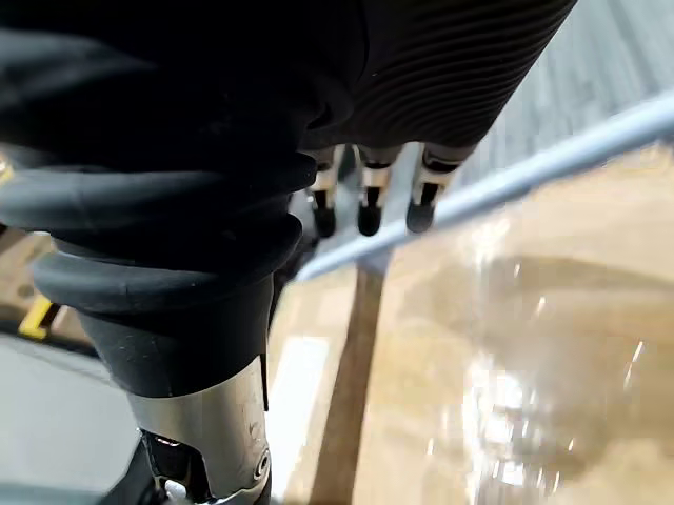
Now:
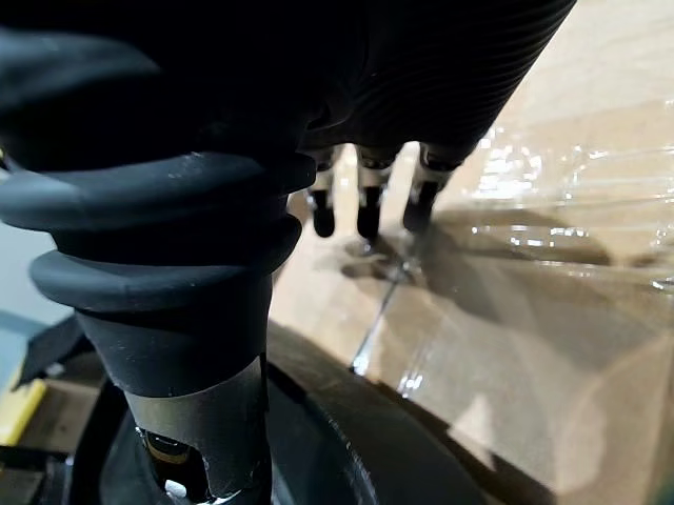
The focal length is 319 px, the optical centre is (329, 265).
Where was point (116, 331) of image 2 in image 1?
on the gripper
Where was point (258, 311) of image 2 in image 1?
on the gripper
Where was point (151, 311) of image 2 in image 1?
on the gripper
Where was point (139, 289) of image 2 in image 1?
on the gripper
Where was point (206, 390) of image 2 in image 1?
on the gripper
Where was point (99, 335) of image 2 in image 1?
on the gripper
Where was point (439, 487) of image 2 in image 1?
out of view
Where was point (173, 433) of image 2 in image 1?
on the gripper
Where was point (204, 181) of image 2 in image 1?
on the gripper
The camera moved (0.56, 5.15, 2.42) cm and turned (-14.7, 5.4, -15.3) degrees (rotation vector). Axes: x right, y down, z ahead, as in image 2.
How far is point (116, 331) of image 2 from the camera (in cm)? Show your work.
Match in image 1: it moves with the camera, so can't triangulate
Depth by eye ≈ 6.0 cm
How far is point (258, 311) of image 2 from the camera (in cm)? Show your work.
Match in image 1: it moves with the camera, so can't triangulate
Depth by eye ≈ 7.1 cm
